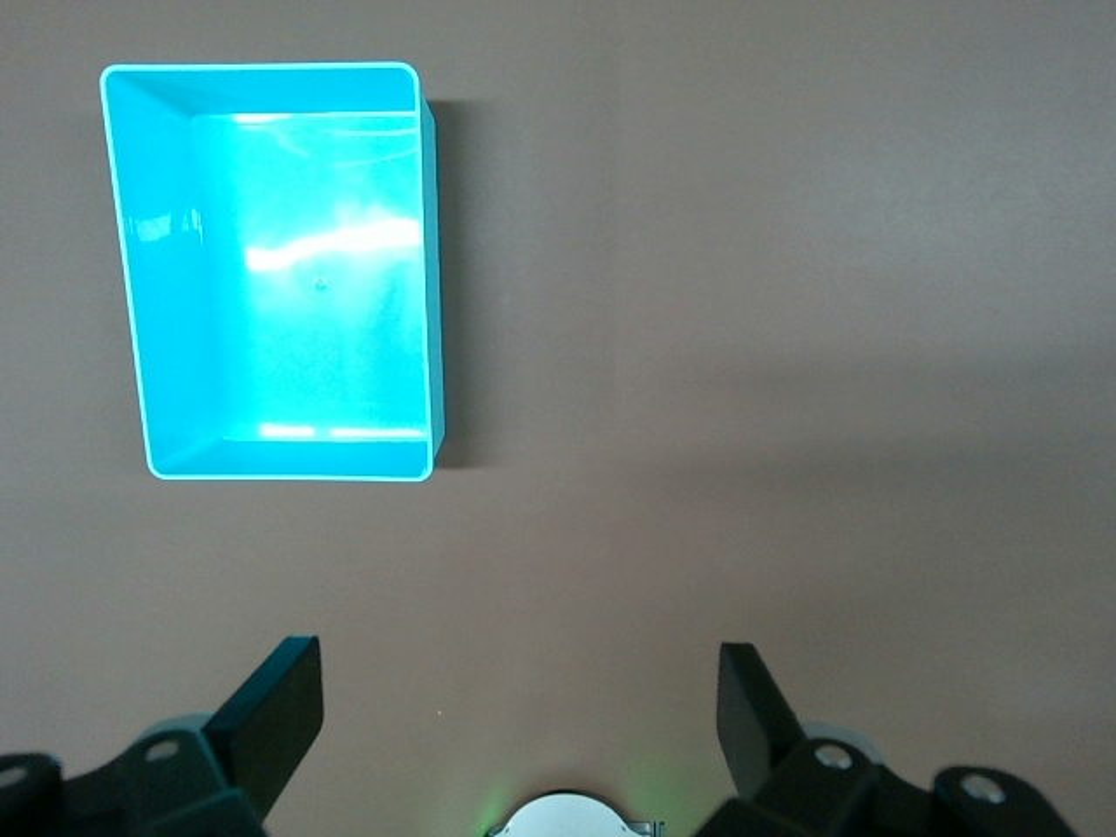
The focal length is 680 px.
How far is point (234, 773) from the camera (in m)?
0.11
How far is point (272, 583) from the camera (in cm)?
68.3
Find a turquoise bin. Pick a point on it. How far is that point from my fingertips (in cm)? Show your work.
Where the fingertips would meet: pixel (521, 681), depth ≈ 16.4 cm
Turquoise bin: pixel (276, 183), depth ≈ 60.8 cm
Ahead = object depth − fingertip depth = 60.8 − 16.4 = 44.4 cm
Right of the fingertips ≈ -24.9 cm
Down from the fingertips ≈ -28.1 cm
Total distance = √(ahead² + right² + down²) = √(44.4² + (-24.9)² + (-28.1)²) = 58.1 cm
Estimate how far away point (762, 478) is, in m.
0.65
